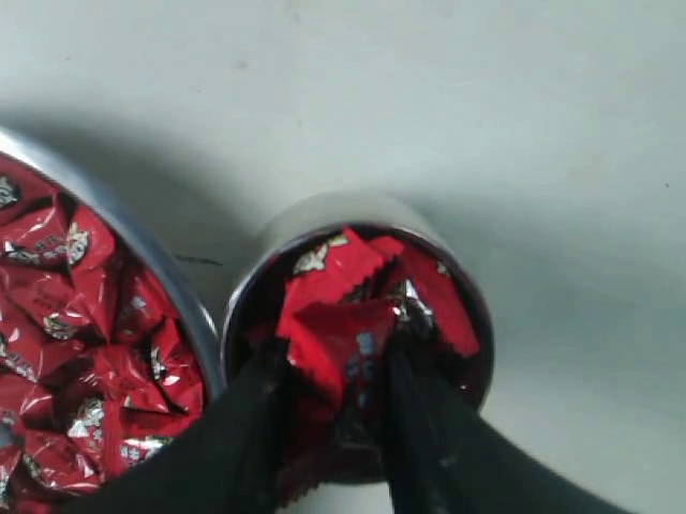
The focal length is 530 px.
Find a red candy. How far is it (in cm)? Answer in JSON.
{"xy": [34, 240], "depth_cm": 17.8}
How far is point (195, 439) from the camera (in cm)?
7.6
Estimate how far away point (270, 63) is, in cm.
19.2
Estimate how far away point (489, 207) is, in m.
0.20
